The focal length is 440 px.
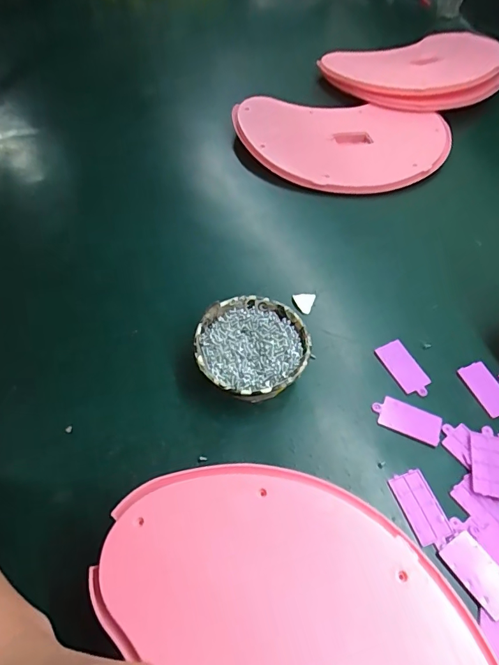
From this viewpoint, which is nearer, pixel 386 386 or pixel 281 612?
pixel 281 612

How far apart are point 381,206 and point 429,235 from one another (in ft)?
0.263

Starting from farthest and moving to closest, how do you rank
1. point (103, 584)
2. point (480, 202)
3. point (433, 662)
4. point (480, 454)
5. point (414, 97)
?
point (414, 97) > point (480, 202) > point (480, 454) > point (103, 584) > point (433, 662)

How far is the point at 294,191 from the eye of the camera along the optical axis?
0.635 meters

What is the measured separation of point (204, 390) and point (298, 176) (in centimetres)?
34.9

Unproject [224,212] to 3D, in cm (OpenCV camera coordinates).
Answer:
(-3.3, -16.3, 59.9)

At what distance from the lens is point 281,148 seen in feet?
2.144

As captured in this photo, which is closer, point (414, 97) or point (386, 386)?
point (386, 386)

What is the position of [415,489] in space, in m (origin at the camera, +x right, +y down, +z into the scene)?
(0.152, 0.144, 0.404)

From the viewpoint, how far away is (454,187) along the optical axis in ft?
2.146

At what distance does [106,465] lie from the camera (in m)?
0.411

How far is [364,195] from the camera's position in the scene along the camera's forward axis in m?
0.642

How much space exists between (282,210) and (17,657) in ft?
1.774

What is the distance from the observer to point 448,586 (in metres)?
0.304

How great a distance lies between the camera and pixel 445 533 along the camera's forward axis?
384 millimetres

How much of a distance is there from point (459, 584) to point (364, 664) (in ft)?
0.453

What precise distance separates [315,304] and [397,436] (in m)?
0.177

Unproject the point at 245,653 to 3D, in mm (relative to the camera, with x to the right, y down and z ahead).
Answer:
(-2, 203, 278)

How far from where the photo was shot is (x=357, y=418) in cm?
44.0

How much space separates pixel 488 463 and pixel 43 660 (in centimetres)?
38.6

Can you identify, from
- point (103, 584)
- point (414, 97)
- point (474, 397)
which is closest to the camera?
point (103, 584)

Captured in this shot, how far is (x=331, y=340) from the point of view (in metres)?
0.496

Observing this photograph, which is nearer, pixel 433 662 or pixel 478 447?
pixel 433 662
